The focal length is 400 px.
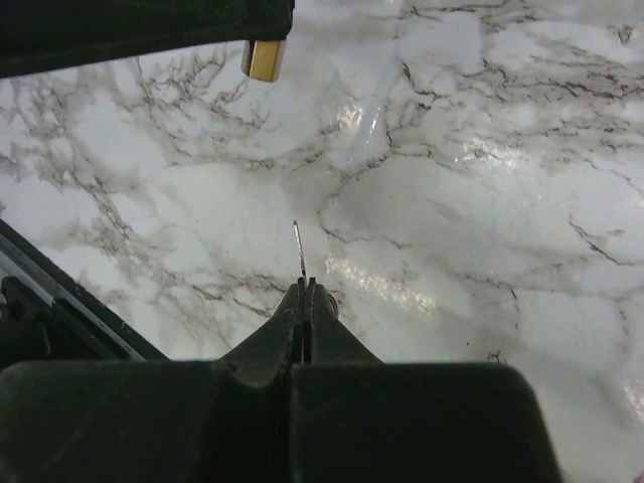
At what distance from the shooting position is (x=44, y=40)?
9.0cm

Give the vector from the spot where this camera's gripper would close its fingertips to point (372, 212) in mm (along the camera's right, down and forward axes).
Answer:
(32, -37, 69)

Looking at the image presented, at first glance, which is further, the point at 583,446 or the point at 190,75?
the point at 190,75

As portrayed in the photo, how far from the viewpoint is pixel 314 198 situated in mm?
236

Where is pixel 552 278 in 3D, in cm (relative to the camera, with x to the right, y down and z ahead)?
(10.2, 1.5, 17.5)

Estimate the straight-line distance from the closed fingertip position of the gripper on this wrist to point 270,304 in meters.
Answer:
0.11

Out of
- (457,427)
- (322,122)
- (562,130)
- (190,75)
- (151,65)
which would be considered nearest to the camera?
(457,427)

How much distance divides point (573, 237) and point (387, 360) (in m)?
0.11

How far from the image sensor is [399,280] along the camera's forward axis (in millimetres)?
211

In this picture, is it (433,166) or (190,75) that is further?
(190,75)

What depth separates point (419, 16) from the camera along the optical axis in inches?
7.86

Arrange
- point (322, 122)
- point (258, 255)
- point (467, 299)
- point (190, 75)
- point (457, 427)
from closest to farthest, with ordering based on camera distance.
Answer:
1. point (457, 427)
2. point (467, 299)
3. point (322, 122)
4. point (258, 255)
5. point (190, 75)

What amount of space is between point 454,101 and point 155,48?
0.471ft

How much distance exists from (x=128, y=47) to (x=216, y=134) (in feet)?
0.59

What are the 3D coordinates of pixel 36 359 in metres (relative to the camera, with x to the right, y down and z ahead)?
(-0.274, 0.111, 0.372)

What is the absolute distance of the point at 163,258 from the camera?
306mm

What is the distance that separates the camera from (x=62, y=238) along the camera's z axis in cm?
38.0

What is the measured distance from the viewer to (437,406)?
3.2cm

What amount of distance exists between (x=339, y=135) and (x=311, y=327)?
0.491 feet

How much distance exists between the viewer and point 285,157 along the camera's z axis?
0.803ft

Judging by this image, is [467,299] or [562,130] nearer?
[562,130]

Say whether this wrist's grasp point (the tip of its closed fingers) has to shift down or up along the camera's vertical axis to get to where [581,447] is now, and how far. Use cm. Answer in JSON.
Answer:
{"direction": "down", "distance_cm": 7.0}

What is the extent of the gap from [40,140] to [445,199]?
40.6 cm

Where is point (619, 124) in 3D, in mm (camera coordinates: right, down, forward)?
(122, -49, 161)

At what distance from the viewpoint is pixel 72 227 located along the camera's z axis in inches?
14.56

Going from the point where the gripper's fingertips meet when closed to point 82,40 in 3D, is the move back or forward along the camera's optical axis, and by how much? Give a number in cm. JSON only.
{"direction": "back", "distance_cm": 5.6}

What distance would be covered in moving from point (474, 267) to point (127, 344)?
0.29 m
